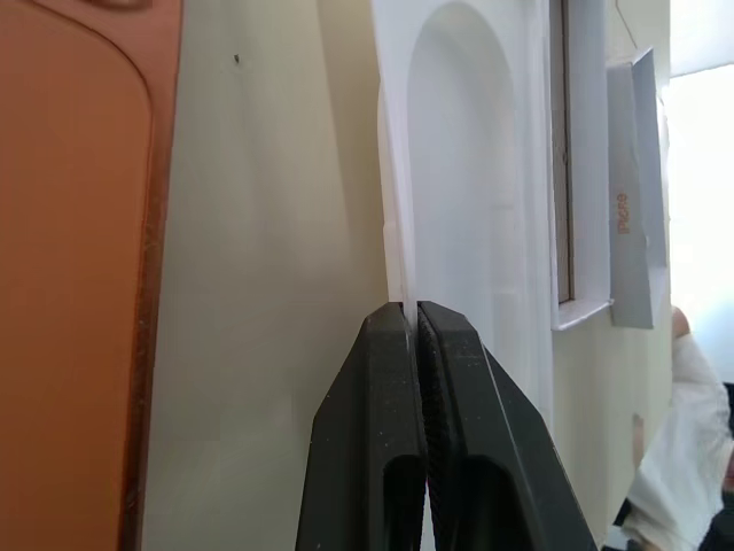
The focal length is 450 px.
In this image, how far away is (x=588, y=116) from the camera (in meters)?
0.242

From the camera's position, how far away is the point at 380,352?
0.247ft

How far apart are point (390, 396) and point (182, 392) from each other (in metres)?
0.035

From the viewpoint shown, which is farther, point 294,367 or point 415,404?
point 294,367

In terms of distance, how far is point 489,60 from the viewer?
140 millimetres

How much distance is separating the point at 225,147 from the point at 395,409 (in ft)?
0.180

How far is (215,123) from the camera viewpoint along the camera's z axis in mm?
80

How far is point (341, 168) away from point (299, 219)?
0.018m

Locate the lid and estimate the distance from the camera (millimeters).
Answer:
[635,195], 289 millimeters

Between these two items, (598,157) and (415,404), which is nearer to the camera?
(415,404)

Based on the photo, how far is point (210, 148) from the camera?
7.9cm

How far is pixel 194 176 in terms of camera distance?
0.252 feet

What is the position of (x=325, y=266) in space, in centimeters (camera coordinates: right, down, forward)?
(-0.9, -0.3, 10.0)

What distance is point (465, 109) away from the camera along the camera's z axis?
13.6 centimetres

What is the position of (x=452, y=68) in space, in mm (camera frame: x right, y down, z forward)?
(24, -61, 130)

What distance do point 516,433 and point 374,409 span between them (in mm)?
20

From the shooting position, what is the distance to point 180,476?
0.074 meters

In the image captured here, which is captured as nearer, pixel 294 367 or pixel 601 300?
pixel 294 367
